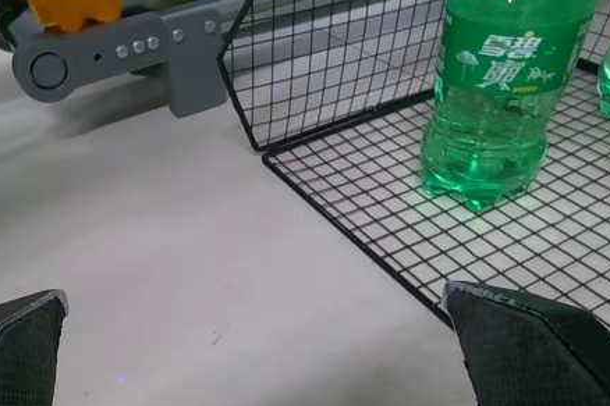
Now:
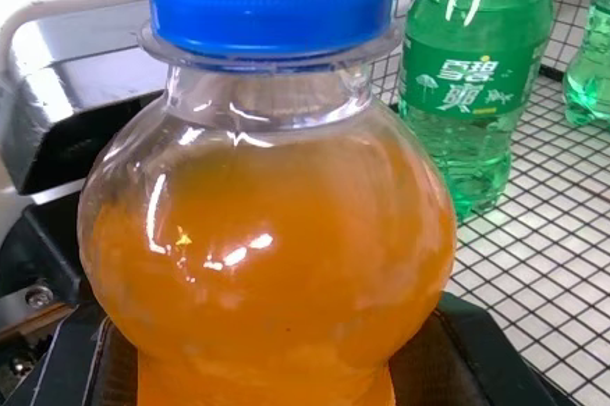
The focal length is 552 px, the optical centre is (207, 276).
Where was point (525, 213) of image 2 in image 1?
[558, 199]
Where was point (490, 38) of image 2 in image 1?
[535, 14]
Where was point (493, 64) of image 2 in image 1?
[537, 40]
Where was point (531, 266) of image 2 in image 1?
[564, 250]
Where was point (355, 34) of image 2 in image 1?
out of view
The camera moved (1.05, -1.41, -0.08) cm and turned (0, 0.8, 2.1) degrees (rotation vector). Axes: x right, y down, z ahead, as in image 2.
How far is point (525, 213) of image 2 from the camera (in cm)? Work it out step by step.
In image 1: (558, 199)
Lens distortion: small
Corrected for the turn = (558, 199) rotated by (0, -0.8, -2.1) degrees = (544, 187)
Disparity in y = 187 - 213 = -26 px
Pixels from centre = 187 - 276 = -89 px
Depth = (focal length * move down - pixels from centre * move ahead) / disparity = (552 * (-1.41) - (-89) * (-0.08)) / (-26) = (-778.32 - 7.12) / (-26) = -785.44 / (-26) = 30.2 cm
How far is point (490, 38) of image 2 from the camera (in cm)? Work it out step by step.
In image 1: (535, 14)
Lens distortion: small
Corrected for the turn = (535, 14) rotated by (0, -0.8, -2.1) degrees = (515, 4)
Disparity in y = 4 - 38 = -34 px
Pixels from centre = 4 - 276 = -272 px
Depth = (focal length * move down - pixels from centre * move ahead) / disparity = (552 * (-1.41) - (-272) * (-0.08)) / (-34) = (-778.32 - 21.76) / (-34) = -800.08 / (-34) = 23.5 cm
